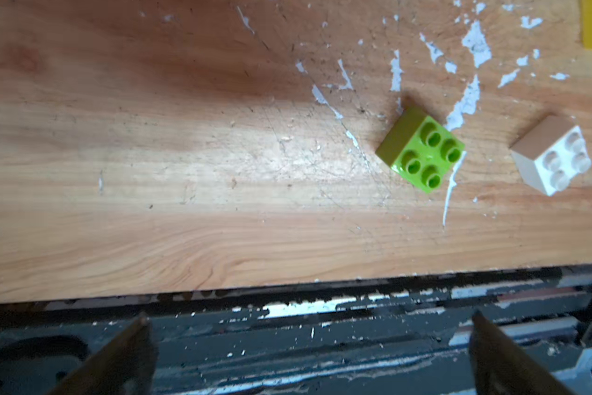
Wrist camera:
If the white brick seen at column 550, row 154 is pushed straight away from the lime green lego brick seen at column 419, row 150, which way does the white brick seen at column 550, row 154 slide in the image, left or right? right
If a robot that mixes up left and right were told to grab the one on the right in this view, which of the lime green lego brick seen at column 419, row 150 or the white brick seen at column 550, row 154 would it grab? the lime green lego brick
